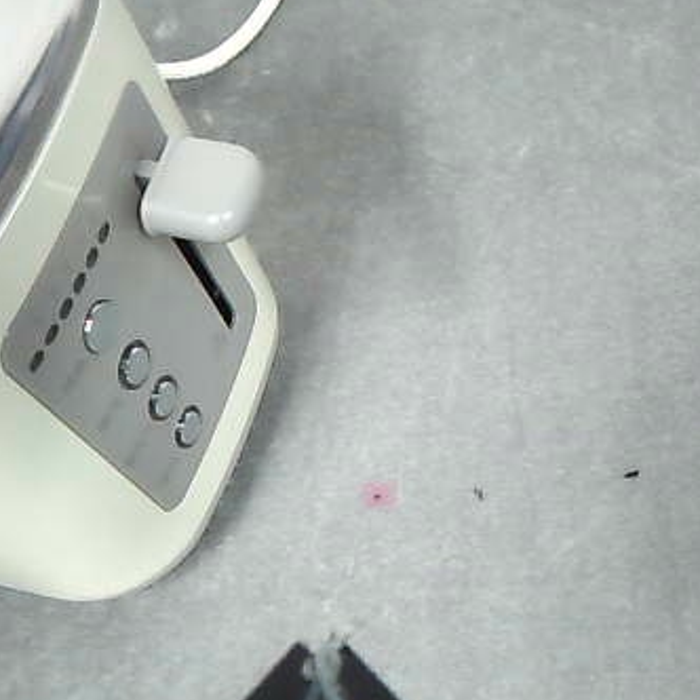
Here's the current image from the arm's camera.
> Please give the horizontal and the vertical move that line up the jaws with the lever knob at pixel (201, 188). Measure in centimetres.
left by 3.4 centimetres, up by 5.4 centimetres
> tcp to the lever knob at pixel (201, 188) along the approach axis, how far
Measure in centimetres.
around 13.7 centimetres
